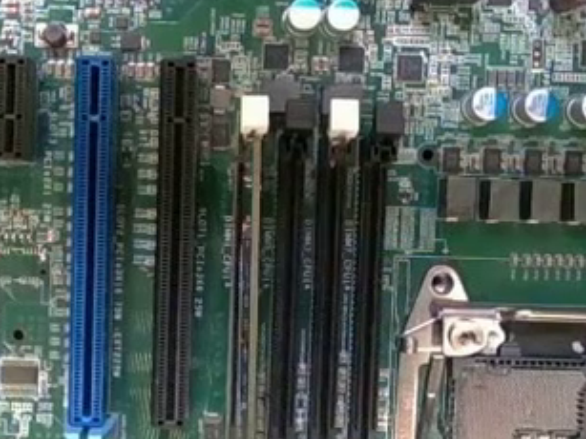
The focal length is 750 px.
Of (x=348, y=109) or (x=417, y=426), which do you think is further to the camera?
(x=417, y=426)

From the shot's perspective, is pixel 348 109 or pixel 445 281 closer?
pixel 348 109

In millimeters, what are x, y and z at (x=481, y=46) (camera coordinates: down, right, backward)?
(-43, 47, -197)

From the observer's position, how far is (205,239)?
0.623ft

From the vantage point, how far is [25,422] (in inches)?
7.30

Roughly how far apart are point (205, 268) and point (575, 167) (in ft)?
0.316

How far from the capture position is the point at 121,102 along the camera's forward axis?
0.187 meters

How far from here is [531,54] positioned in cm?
19.9

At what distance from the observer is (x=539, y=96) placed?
0.190 metres

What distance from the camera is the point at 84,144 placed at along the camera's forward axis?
17.7 cm

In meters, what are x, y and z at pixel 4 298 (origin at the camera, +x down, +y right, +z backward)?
(0.020, -0.074, -0.184)

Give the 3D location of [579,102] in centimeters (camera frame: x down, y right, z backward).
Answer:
(-2.8, 6.9, -19.4)

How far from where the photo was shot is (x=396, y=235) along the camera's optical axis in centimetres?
19.5

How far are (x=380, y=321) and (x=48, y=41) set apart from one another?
10.9 centimetres

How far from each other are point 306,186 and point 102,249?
53 millimetres

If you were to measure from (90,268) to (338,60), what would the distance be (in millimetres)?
81

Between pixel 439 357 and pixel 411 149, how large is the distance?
0.053 meters

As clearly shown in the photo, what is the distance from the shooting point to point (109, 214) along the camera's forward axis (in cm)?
18.2

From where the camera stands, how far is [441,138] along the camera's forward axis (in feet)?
0.644
